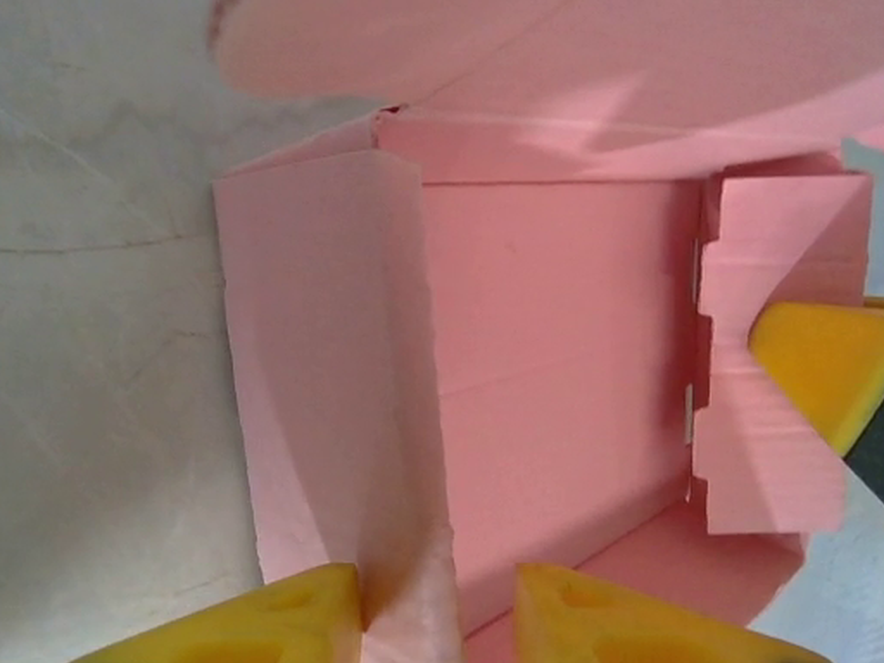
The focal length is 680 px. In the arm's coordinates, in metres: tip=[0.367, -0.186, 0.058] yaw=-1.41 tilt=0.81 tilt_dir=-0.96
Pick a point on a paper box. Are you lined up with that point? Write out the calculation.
Paper box: at (499, 285)
Where the gripper would land, going straight down: (436, 600)
Error right in the image ≈ 0.050 m
Error up in the image ≈ 0.040 m
Image right, in the arm's axes = (cos(yaw), sin(yaw)) = (cos(-1.41), sin(-1.41)) = (0.160, -0.987)
Image up, in the arm's axes = (-sin(yaw), cos(yaw)) = (0.987, 0.160)
Move = error right × image right + error up × image up = 0.050 × (0.160, -0.987) + 0.040 × (0.987, 0.160) = (0.047, -0.043) m
Goal = tip + move = (0.367, -0.186) + (0.047, -0.043) = (0.414, -0.229) m
Distance to move = √(0.047² + (-0.043)²) = 0.064 m
Lined up (within 0.02 m)? 0.064 ≥ 0.02, so no
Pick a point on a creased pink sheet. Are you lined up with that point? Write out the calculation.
Creased pink sheet: at (795, 233)
Where the gripper would land, going straight down: (436, 600)
Error right in the image ≈ 0.123 m
Error up in the image ≈ 0.052 m
Image right, in the arm's axes = (cos(yaw), sin(yaw)) = (cos(-1.41), sin(-1.41)) = (0.160, -0.987)
Image up, in the arm's axes = (-sin(yaw), cos(yaw)) = (0.987, 0.160)
Move = error right × image right + error up × image up = 0.123 × (0.160, -0.987) + 0.052 × (0.987, 0.160) = (0.071, -0.113) m
Goal = tip + move = (0.367, -0.186) + (0.071, -0.113) = (0.438, -0.299) m
Distance to move = √(0.071² + (-0.113)²) = 0.133 m
Lined up (within 0.02 m)? 0.133 ≥ 0.02, so no
